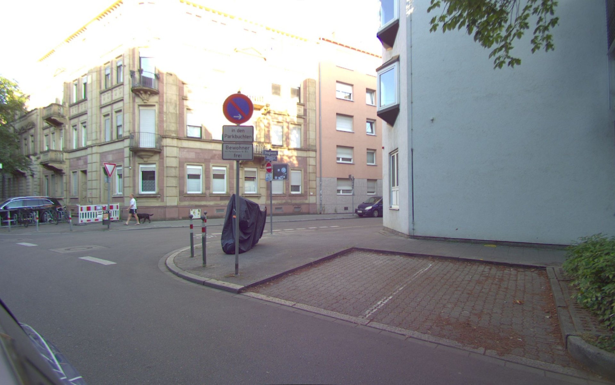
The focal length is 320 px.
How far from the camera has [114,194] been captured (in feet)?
69.4

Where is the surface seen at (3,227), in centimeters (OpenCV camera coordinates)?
(-1784, 209, 1904)

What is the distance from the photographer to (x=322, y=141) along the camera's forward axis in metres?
26.5

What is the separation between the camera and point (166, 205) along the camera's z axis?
65.1ft

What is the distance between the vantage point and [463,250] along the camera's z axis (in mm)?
8064

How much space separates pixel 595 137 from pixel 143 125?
21023 mm

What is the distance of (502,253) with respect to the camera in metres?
7.58

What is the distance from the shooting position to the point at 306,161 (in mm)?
25713

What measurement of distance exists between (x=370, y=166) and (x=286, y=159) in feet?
29.0

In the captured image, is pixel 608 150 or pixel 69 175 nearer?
pixel 608 150

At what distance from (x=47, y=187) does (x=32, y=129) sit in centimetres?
597

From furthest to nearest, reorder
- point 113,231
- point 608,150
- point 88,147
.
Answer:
point 88,147 > point 113,231 > point 608,150

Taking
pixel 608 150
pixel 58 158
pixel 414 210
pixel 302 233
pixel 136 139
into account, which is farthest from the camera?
pixel 58 158

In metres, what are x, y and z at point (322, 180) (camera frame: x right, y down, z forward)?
(1.64, -0.86, 26.41)

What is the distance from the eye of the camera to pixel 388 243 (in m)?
9.08

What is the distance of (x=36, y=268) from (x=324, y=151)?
2169cm

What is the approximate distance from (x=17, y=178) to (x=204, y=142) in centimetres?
2642

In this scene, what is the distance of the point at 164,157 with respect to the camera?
19915mm

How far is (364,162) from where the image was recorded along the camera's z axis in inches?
1140

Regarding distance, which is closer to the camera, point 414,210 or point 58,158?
point 414,210

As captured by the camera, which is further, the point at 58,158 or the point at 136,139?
the point at 58,158

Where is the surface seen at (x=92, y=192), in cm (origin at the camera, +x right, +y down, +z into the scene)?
(-1513, 6, 2295)

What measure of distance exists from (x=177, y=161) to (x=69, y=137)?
12.2 metres
